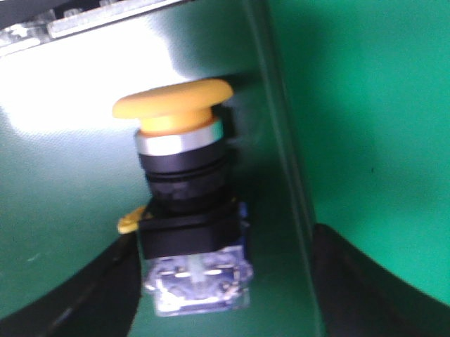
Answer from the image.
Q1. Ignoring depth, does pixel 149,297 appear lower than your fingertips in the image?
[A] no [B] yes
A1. B

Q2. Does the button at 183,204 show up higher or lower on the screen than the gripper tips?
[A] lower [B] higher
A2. B

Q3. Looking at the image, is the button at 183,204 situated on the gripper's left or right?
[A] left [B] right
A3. A

